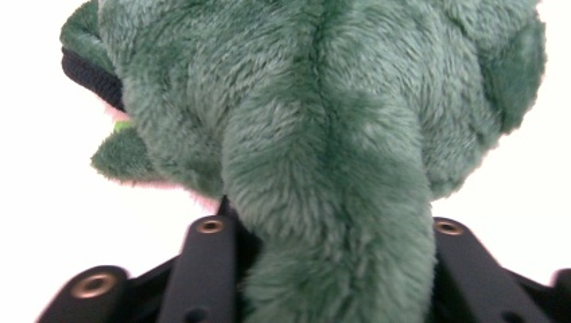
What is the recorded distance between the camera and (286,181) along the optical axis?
0.07 meters

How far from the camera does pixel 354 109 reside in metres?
0.07

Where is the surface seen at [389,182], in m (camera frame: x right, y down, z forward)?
(0.024, 0.005, 0.066)

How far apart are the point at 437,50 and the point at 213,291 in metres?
0.08

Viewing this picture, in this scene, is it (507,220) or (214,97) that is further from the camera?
(507,220)

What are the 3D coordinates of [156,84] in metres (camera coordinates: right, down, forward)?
(-0.040, -0.024, 0.090)

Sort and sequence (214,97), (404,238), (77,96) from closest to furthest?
1. (404,238)
2. (214,97)
3. (77,96)

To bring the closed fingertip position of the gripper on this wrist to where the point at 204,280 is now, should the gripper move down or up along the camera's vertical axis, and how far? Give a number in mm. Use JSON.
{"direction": "down", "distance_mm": 17}

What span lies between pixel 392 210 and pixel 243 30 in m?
0.06

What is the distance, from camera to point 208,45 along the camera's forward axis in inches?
3.19

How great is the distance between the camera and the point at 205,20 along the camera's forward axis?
0.08 metres

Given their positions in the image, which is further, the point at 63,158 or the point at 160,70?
the point at 63,158

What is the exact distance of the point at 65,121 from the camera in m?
0.12

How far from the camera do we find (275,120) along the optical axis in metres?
0.07

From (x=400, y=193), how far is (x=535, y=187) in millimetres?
100

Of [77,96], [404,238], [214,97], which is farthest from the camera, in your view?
[77,96]

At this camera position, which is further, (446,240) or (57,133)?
(57,133)

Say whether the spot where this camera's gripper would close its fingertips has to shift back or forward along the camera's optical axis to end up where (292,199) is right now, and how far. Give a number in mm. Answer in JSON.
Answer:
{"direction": "back", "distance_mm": 46}

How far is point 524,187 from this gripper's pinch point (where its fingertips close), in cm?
9.3

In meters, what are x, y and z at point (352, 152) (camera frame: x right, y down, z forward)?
(0.016, -0.002, 0.069)

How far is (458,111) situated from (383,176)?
0.131 feet

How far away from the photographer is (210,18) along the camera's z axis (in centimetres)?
8.1

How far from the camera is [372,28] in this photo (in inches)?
3.08

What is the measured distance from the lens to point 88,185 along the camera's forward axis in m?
0.10

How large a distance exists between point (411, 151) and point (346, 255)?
1.19 inches

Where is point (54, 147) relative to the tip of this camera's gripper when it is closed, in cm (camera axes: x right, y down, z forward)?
(-10.6, -1.3, 0.8)

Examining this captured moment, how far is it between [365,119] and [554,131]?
11.6cm
